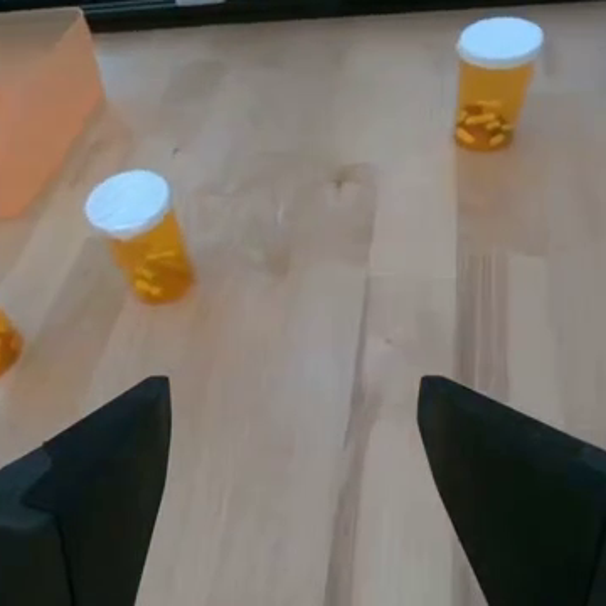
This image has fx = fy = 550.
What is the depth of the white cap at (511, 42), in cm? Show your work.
True span ≈ 4.5 cm
Edges: (458, 42), (542, 42)
Apparent span = 542 − 458 = 84 px
Depth = focal length × true span ÷ apparent span = 550 × 4.5 ÷ 84 = 29.5 cm
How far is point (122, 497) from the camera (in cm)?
7.8
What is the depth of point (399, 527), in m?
0.225
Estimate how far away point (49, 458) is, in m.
0.071
